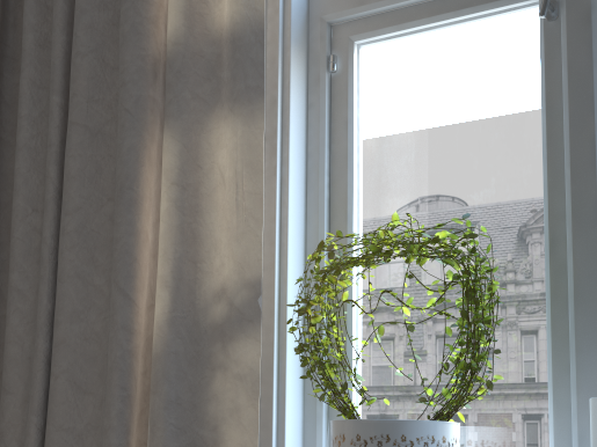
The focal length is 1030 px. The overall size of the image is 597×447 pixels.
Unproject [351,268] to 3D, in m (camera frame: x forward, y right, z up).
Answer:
(1.96, 0.10, -0.09)

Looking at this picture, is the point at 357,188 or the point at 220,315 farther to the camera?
the point at 357,188

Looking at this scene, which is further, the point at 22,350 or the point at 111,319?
the point at 22,350

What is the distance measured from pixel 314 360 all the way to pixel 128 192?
44 centimetres

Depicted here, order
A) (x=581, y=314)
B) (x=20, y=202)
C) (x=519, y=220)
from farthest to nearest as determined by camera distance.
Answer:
1. (x=20, y=202)
2. (x=519, y=220)
3. (x=581, y=314)

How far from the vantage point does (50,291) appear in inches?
73.0

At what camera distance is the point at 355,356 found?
1933mm

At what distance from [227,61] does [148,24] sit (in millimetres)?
177

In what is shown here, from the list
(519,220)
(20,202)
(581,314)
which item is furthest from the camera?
(20,202)

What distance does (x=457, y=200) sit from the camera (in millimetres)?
1901

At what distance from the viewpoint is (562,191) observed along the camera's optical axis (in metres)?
1.78

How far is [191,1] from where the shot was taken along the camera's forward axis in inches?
72.2

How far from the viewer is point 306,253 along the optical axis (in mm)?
1982

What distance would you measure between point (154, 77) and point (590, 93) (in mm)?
743

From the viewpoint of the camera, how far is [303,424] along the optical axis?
6.25 ft

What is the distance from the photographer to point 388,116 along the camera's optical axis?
2011 mm

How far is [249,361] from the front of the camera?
5.46 ft

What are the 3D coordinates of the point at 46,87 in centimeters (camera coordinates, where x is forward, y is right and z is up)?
(203, -50, 27)

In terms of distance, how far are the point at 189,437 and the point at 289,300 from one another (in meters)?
0.36

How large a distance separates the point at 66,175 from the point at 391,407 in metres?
0.73

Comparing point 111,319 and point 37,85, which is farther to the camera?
point 37,85

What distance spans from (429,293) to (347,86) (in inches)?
19.4

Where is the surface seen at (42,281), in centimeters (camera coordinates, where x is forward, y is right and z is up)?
(186, -47, -11)
